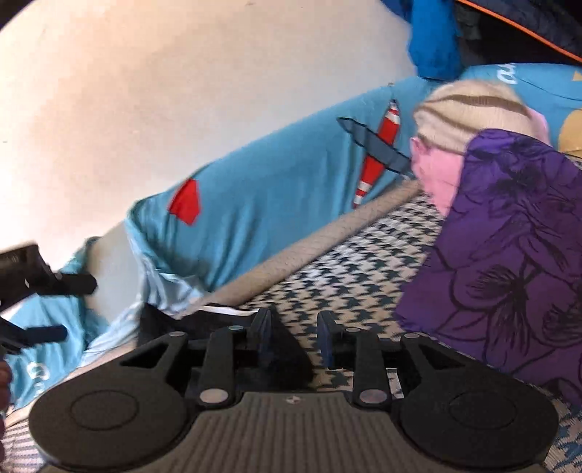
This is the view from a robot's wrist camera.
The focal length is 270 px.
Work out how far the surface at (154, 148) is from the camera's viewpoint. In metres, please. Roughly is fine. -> 0.38
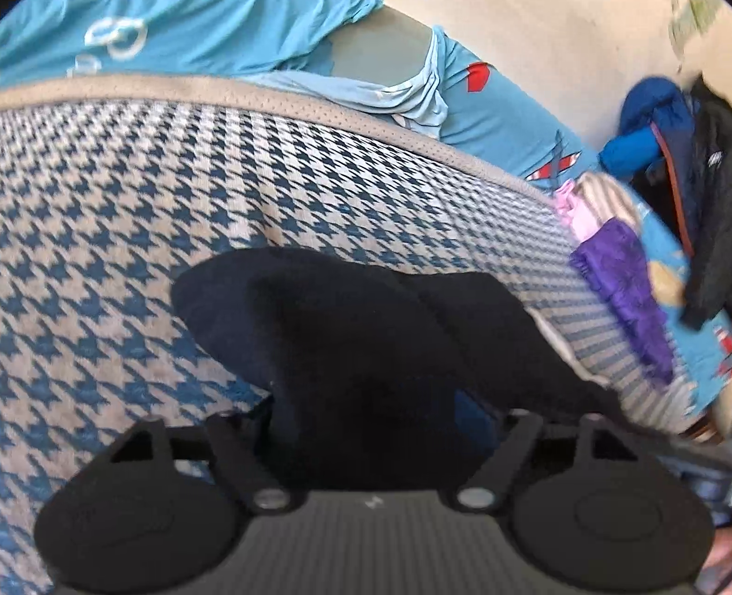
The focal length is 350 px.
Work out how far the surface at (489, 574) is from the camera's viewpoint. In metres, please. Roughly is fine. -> 0.04
